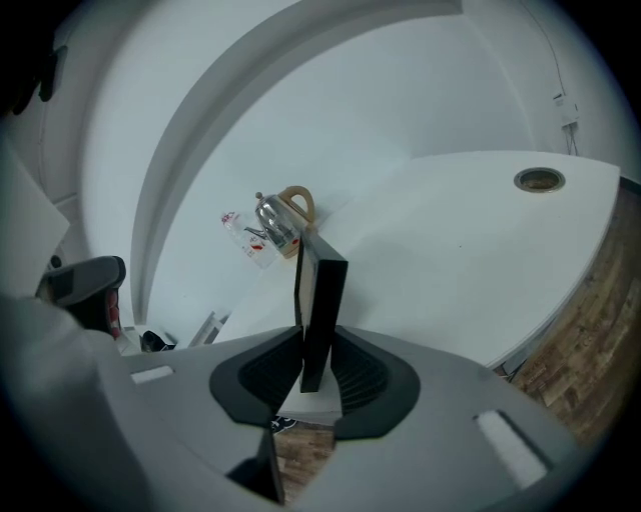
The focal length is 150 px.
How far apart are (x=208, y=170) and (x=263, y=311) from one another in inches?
26.30

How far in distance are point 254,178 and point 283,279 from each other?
17.50 inches

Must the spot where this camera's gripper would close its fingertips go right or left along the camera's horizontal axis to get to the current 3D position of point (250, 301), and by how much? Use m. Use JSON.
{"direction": "left", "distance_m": 0.201}

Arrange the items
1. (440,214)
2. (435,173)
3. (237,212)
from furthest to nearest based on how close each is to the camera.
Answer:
(237,212)
(435,173)
(440,214)

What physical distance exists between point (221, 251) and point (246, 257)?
0.161 m

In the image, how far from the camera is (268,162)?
51.4 cm

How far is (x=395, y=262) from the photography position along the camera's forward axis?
16.9cm

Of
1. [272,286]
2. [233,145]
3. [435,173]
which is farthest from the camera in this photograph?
[233,145]

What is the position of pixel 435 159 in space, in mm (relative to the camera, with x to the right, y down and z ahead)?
(316, -261, 312)

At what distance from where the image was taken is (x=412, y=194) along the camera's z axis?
0.859 feet

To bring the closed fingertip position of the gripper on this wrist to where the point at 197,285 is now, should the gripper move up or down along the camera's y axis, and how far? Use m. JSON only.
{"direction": "down", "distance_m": 0.178}

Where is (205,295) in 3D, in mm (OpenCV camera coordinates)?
(-878, 316, 985)

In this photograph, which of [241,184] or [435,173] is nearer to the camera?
[435,173]

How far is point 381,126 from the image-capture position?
16.23 inches

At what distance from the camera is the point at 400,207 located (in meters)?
0.261

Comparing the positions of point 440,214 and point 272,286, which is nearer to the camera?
point 440,214

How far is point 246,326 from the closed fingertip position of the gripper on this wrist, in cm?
27.3

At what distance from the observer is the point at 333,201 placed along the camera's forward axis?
0.573m

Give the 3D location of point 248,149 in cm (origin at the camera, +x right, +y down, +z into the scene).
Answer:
(-27.7, -41.3, 49.0)

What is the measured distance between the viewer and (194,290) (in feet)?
3.217

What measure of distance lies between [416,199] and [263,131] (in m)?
0.569

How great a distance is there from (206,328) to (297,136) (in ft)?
3.985

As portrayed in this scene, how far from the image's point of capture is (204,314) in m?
1.144

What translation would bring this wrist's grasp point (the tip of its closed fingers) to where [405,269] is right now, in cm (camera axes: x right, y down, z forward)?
(10.0, -3.7, 4.4)

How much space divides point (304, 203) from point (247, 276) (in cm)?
55.6

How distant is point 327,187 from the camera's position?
547mm

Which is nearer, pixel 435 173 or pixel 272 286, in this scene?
pixel 435 173
